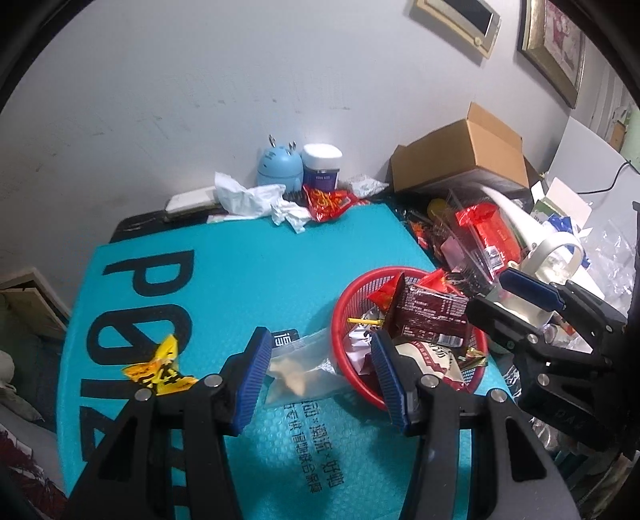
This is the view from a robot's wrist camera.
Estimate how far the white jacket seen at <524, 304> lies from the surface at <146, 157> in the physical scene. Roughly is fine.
No white jacket in this image

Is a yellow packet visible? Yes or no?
Yes

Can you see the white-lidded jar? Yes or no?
Yes

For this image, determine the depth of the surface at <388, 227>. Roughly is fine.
425mm

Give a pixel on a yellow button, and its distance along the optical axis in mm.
Yellow button not visible

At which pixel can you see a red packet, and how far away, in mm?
<330, 202>, 411mm

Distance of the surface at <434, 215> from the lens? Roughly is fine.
456mm

